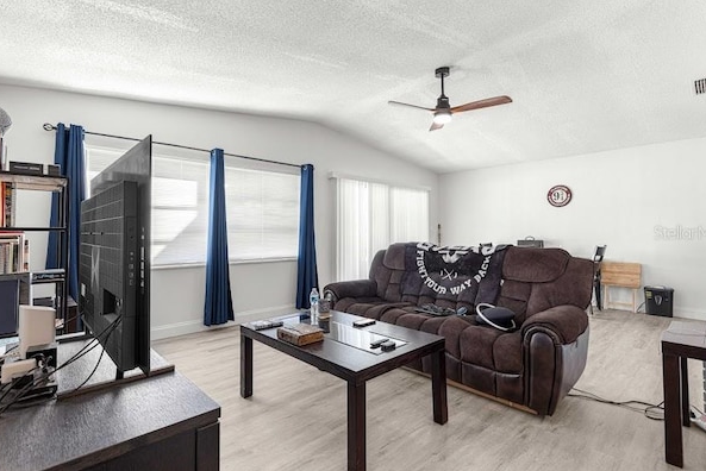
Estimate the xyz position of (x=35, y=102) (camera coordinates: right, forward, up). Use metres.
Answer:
(-2.81, 3.20, 1.17)

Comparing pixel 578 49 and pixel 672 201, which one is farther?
pixel 672 201

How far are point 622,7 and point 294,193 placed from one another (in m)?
3.73

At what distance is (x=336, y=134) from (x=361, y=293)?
2.79m

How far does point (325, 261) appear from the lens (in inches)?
209

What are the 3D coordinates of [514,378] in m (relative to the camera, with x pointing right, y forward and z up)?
(0.98, 2.25, -0.87)

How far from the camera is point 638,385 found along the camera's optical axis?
2650 millimetres

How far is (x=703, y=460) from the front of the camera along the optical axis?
1783 mm

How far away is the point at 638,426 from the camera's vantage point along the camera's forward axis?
82.8 inches

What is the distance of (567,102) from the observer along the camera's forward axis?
3998mm

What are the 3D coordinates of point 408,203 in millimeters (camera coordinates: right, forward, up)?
(1001, 6586, 566)

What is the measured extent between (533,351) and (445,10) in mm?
2302

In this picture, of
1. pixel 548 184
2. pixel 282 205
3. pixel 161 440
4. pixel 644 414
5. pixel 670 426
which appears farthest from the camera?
pixel 548 184

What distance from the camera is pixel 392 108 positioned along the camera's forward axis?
4497 mm

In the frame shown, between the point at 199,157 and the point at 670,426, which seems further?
the point at 199,157

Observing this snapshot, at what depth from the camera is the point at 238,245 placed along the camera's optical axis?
445cm

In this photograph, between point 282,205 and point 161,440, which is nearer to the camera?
point 161,440

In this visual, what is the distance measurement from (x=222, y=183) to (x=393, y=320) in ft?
8.28

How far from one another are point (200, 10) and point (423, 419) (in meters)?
2.89

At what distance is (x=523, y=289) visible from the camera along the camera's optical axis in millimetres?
2879

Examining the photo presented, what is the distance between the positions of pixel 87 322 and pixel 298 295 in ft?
12.3

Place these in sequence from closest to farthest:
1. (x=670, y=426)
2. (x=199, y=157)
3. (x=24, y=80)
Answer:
(x=670, y=426), (x=24, y=80), (x=199, y=157)

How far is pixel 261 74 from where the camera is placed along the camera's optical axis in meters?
3.29
